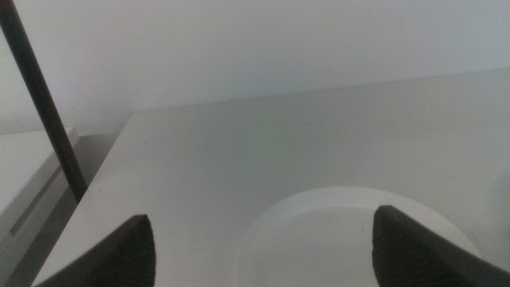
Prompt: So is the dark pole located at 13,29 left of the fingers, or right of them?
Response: left

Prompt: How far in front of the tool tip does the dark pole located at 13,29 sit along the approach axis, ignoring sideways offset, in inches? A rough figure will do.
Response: 11 inches

